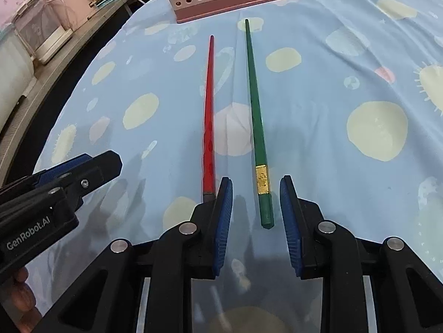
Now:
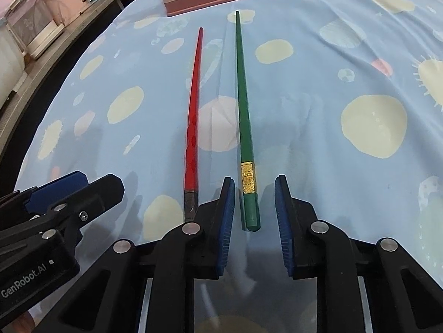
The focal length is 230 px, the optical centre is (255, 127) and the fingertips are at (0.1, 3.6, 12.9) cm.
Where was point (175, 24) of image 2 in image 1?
[185, 31]
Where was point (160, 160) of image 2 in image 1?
[177, 164]
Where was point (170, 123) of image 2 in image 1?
[184, 128]
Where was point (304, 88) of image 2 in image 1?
[312, 96]
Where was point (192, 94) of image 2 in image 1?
[207, 101]
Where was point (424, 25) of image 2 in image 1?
[425, 31]
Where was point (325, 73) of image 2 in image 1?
[332, 81]
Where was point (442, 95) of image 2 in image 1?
[442, 100]
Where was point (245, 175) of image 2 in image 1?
[260, 177]
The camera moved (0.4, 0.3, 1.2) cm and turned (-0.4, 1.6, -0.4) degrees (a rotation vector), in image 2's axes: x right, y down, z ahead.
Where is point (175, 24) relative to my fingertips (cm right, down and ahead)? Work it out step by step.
Match in image 1: (185, 31)
Lens distortion: too large to triangulate
Depth by eye: about 27.8 cm
Right of the camera: about -10.9 cm
Down from the camera: about -14.1 cm
From the fingertips = (right, down, depth) - fingertips = (-10.9, -14.1, 27.8) - (0.1, 3.6, 12.9) = (-11.0, -17.7, 14.9) cm
Between the fingers? no
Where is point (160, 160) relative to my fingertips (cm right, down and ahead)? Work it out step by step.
Match in image 1: (177, 164)
Lens distortion: too large to triangulate
Depth by eye: about 15.4 cm
Right of the camera: about -6.8 cm
Down from the camera: about 2.4 cm
From the fingertips = (right, down, depth) - fingertips = (-6.8, 2.4, 15.4) - (0.1, 3.6, 12.9) = (-6.9, -1.2, 2.5) cm
Between the fingers? no
